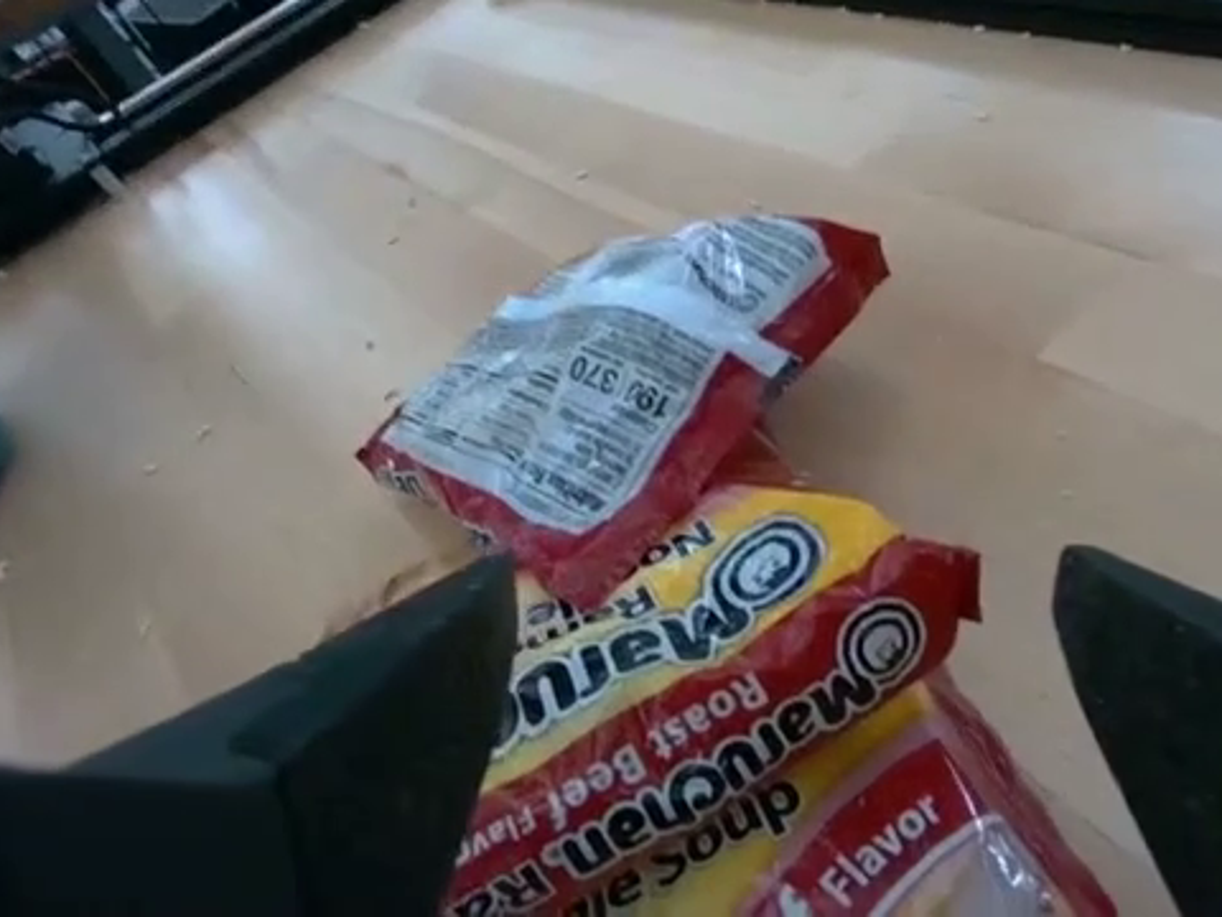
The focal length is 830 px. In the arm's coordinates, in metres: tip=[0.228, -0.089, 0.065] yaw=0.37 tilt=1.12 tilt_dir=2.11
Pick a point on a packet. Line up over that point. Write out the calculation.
Packet: pixel (566, 434)
Going straight down, the gripper lands at: (830, 683)
Error right in the picture ≈ -0.051 m
Error up in the picture ≈ 0.065 m
Picture right, in the arm's axes = (cos(yaw), sin(yaw)) = (cos(0.37), sin(0.37)) = (0.932, 0.362)
Picture up, in the arm's axes = (-sin(yaw), cos(yaw)) = (-0.362, 0.932)
Move = error right * picture right + error up * picture up = -0.051 * (0.932, 0.362) + 0.065 * (-0.362, 0.932) = (-0.071, 0.042) m
New position = tip + move = (0.228, -0.089) + (-0.071, 0.042) = (0.157, -0.047) m
Distance to move = sqrt((-0.071)^2 + 0.042^2) = 0.082 m
Already lined up (within 0.02 m)? 0.082 >= 0.02, so no
